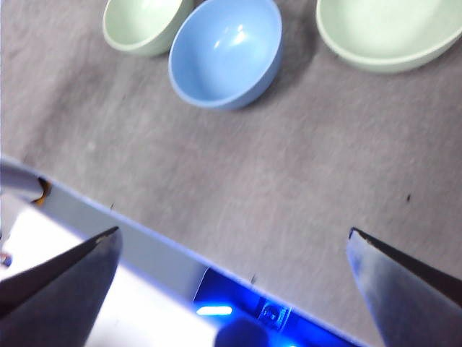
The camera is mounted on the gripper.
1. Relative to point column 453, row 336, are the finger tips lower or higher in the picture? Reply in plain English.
The finger tips are higher in the picture.
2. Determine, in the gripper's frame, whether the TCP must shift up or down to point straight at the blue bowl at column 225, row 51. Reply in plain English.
Go up.
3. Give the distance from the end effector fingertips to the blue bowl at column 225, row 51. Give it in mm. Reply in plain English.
Close to 343mm.
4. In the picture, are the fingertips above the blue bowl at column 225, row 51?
No.
